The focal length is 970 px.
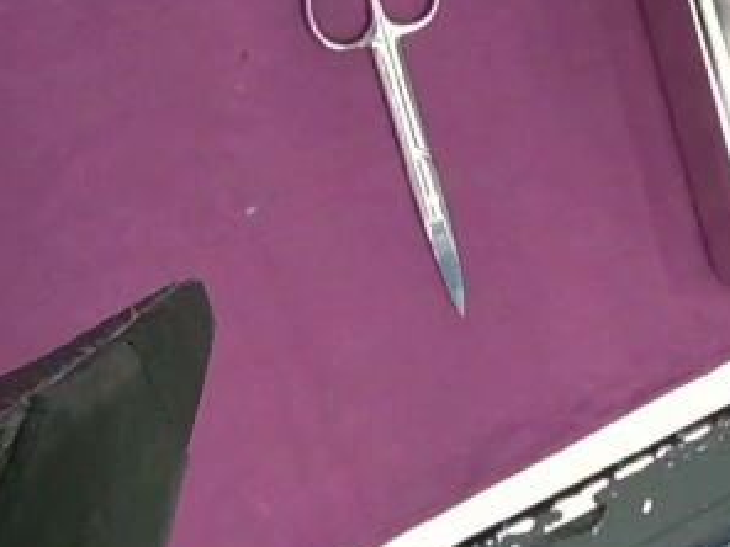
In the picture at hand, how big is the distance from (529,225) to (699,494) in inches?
6.44

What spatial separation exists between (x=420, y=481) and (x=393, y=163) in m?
0.13

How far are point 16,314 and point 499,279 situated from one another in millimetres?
171

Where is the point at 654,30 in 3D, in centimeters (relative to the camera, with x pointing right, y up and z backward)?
(11.2, 9.4, -35.8)

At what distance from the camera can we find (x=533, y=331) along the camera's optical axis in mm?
386

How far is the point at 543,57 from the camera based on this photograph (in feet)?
1.16

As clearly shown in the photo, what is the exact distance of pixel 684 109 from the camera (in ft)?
1.20

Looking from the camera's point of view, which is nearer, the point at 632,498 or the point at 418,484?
the point at 418,484

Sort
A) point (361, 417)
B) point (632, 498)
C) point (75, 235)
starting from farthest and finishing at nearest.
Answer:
1. point (632, 498)
2. point (361, 417)
3. point (75, 235)

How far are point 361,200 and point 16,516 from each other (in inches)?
10.23

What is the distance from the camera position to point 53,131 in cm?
31.5

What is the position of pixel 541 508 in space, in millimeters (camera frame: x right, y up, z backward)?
(76, -100, -413)

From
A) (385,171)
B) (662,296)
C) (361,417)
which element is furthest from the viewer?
(662,296)

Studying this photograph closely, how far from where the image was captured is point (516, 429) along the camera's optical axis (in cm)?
39.6

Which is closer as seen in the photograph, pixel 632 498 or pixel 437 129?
pixel 437 129

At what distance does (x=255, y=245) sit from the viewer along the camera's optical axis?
0.34m

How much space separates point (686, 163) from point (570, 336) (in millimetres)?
86

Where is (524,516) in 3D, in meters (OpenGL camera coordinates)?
(0.068, -0.102, -0.411)

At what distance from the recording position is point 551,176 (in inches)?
14.53

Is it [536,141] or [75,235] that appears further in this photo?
[536,141]

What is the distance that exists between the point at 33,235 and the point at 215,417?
9.0 cm

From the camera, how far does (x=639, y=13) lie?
0.36 meters

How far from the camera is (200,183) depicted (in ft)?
1.09
